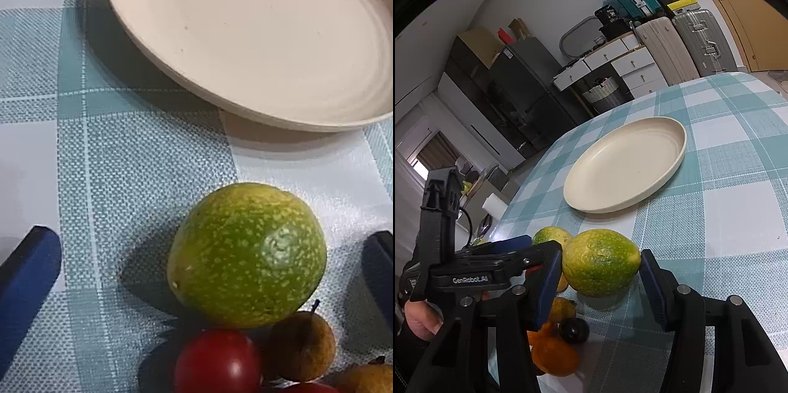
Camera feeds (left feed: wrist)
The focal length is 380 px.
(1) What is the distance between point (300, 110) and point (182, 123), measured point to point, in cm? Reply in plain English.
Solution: Somewhere around 6.5cm.
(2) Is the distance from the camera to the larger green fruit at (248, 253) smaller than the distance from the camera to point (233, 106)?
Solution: Yes
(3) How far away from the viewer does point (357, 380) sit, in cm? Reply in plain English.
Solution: The depth is 13.7cm.
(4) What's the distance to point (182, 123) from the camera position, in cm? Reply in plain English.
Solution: That's 18.6cm.
